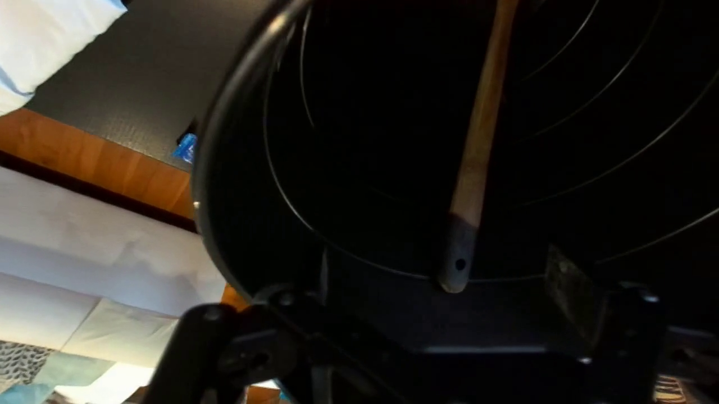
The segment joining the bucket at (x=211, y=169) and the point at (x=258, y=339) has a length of 5.0 centimetres.
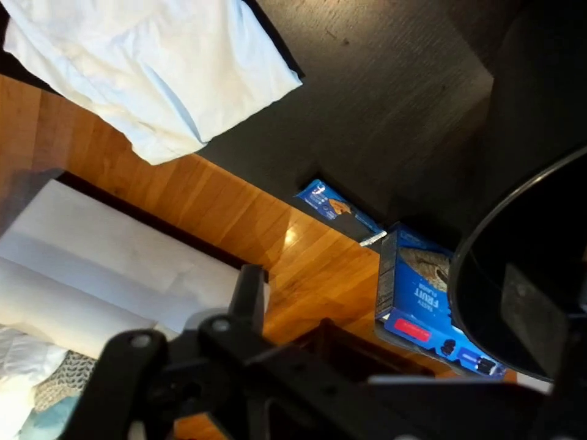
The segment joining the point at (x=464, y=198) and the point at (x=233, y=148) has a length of 31.8 centimetres.
